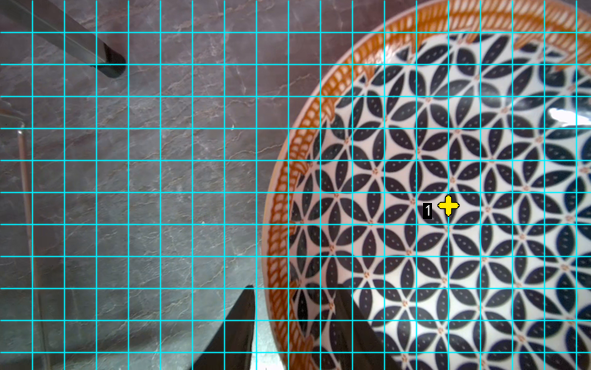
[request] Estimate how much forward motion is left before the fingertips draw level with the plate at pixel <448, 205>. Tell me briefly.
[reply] Roughly 3.7 cm.
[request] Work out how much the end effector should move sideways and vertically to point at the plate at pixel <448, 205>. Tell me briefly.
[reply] About 9.0 cm to the right and 2.2 cm up.
